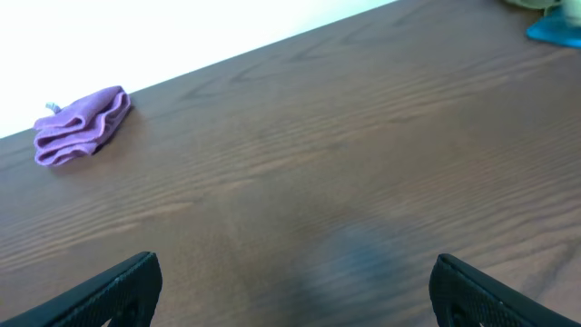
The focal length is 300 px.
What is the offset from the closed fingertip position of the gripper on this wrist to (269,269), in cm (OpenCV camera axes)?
(-1.9, 5.5, 15.3)

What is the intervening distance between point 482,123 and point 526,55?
156mm

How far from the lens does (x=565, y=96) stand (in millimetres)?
314

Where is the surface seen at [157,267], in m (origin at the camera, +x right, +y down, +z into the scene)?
(-0.044, 0.034, 0.096)

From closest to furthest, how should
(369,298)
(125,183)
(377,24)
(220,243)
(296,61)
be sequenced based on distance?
(369,298), (220,243), (125,183), (296,61), (377,24)

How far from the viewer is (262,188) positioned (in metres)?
0.315

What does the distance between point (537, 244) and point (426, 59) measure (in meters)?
0.300

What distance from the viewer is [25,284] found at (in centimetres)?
29.2

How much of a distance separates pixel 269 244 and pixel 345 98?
0.229 m

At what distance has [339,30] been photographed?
22.21 inches

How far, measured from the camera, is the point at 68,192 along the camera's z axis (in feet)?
1.263

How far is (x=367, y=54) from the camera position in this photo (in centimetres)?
47.3

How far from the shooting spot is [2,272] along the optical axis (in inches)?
12.20

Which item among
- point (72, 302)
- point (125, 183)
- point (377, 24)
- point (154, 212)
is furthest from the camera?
point (377, 24)

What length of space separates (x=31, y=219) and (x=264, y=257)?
12.55 inches

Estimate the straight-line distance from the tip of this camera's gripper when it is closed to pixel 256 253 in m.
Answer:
0.174

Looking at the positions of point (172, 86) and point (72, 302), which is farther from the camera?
point (172, 86)

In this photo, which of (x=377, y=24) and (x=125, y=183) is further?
(x=377, y=24)

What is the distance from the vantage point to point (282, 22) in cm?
57.6

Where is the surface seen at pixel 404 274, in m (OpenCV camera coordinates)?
(0.084, 0.083, 0.221)

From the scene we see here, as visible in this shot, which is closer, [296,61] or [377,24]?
[296,61]

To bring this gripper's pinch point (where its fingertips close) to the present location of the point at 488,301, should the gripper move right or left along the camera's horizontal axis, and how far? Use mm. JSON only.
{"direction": "right", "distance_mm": 46}

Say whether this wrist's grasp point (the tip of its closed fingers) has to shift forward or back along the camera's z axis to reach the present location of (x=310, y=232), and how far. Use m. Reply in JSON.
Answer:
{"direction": "forward", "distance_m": 0.169}

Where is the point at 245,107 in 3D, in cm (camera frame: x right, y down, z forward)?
(-7.0, -8.4, 43.7)

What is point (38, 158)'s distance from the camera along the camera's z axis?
423 millimetres

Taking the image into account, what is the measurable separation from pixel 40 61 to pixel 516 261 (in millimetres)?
694

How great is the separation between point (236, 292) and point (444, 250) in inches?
6.62
